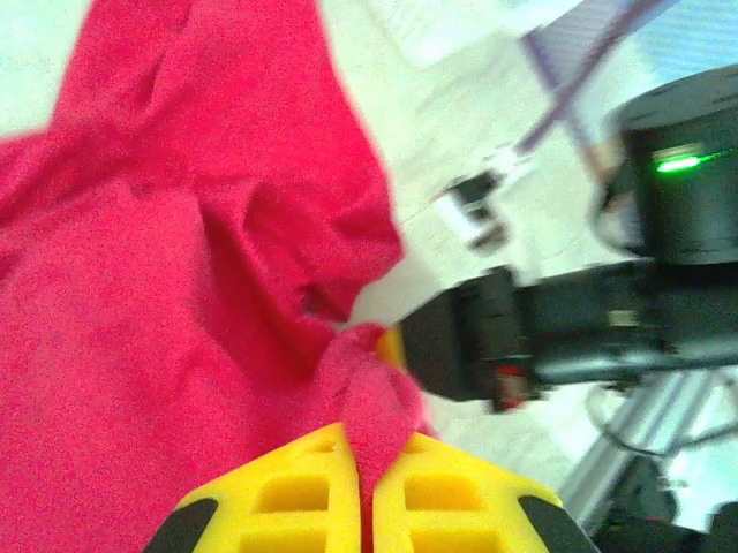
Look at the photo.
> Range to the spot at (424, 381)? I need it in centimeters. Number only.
24.5
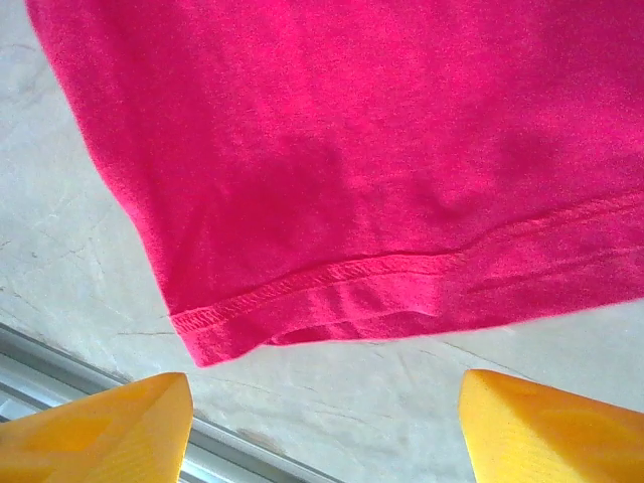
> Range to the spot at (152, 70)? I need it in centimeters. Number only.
14.2
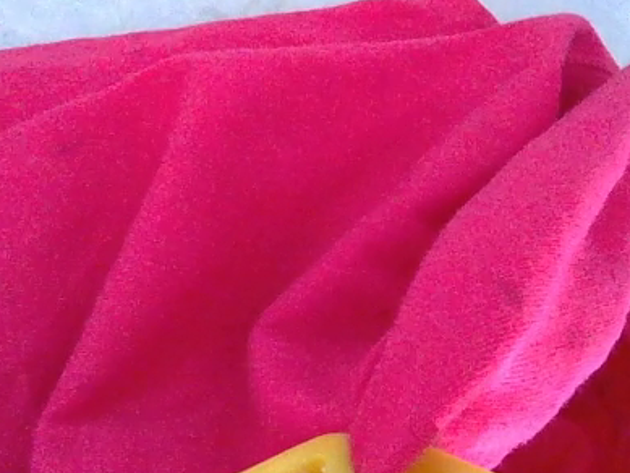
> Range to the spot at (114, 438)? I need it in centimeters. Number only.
15.9
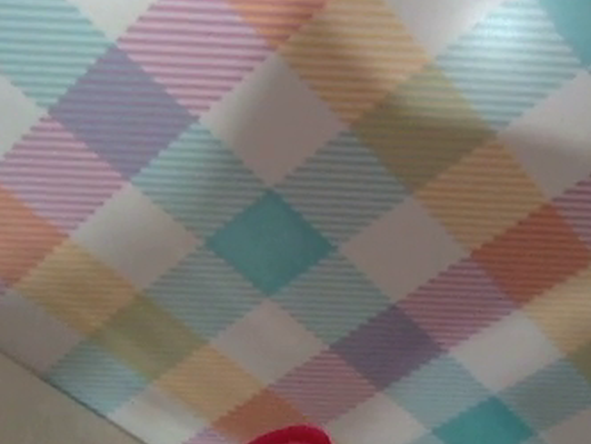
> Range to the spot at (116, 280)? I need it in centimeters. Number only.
67.5
